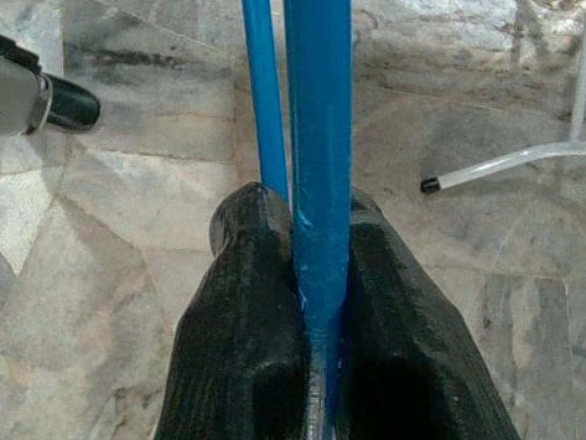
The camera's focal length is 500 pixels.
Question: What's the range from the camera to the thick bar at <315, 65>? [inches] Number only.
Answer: 2.4

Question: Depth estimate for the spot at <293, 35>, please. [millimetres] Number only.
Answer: 61

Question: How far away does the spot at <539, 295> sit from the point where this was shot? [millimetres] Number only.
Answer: 1007

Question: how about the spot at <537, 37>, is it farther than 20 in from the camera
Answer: yes

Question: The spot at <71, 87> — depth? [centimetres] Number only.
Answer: 67.7

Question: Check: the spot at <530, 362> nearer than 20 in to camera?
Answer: no

